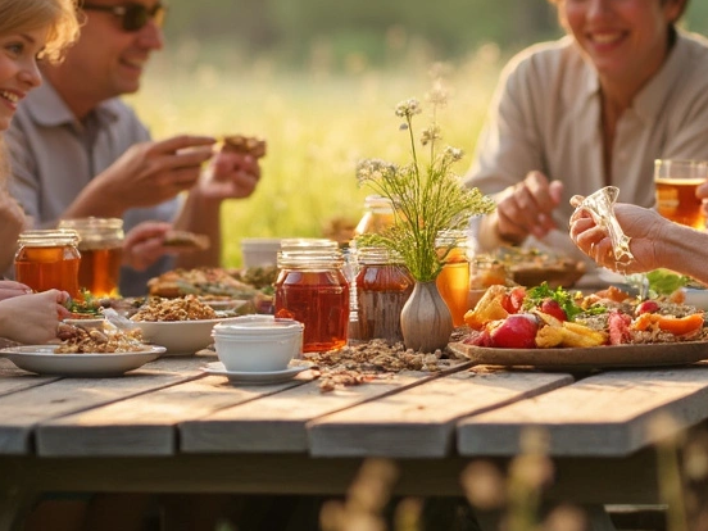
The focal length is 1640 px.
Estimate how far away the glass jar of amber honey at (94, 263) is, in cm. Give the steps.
Opposite edges: (93, 217), (93, 298)
Actual size ≈ 20.6 cm
Size in the image = 298 - 217 = 81 px
Depth = focal length · actual size / size in the image = 1640 · 20.6 / 81 = 417.1 cm
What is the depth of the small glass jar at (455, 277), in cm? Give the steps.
Opposite edges: (454, 230), (454, 326)
Actual size ≈ 21.4 cm
Size in the image = 326 - 230 = 96 px
Depth = focal length · actual size / size in the image = 1640 · 21.4 / 96 = 365.6 cm
